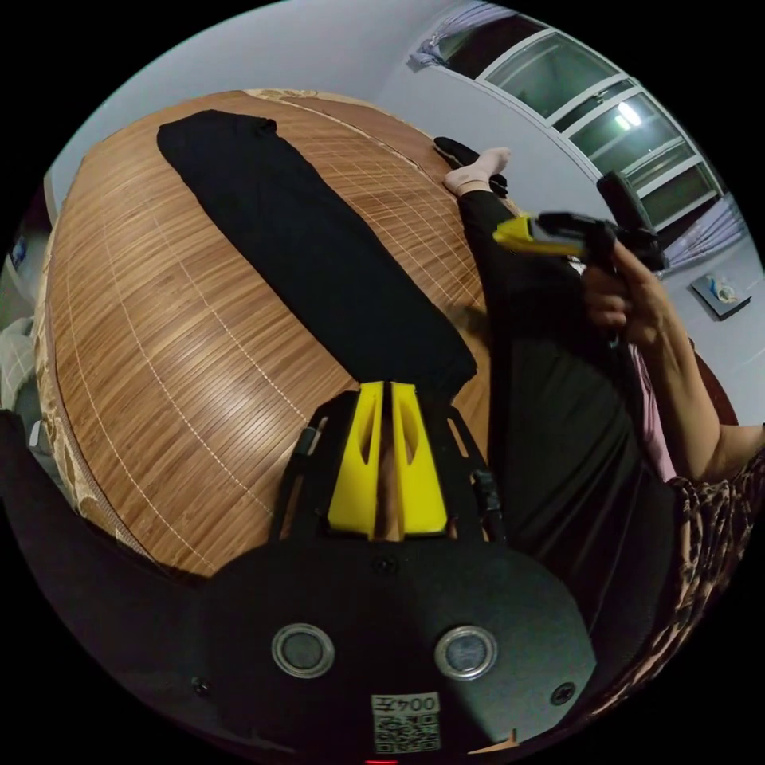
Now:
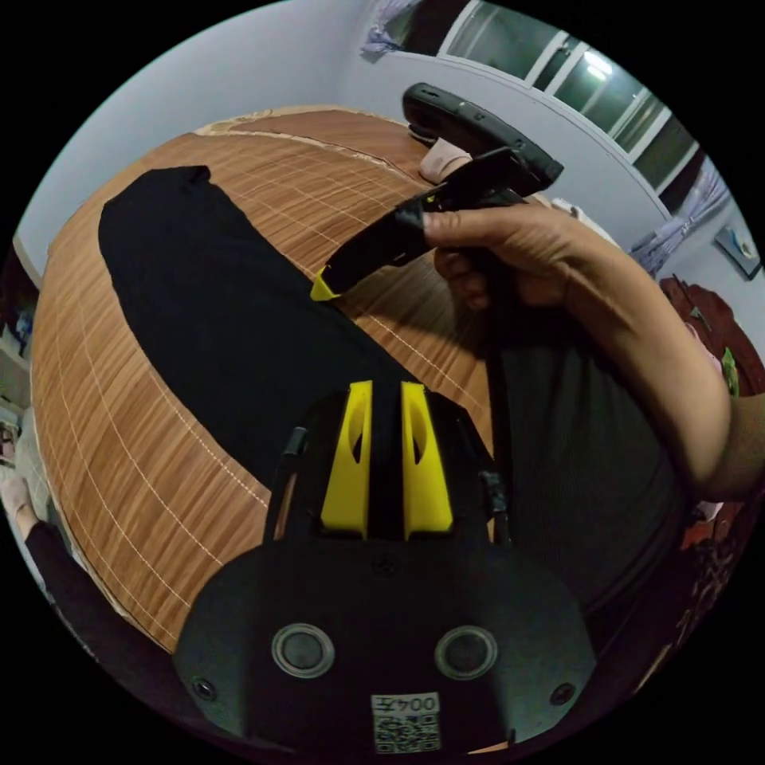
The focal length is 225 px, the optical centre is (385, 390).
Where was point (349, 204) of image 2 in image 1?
[393, 186]
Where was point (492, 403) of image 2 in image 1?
[481, 331]
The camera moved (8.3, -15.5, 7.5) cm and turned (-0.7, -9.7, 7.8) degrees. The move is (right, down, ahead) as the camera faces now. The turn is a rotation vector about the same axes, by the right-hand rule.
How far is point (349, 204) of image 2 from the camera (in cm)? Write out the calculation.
Same point in image 1: (393, 186)
Lens distortion: too large to triangulate
Depth ≈ 31.9 cm
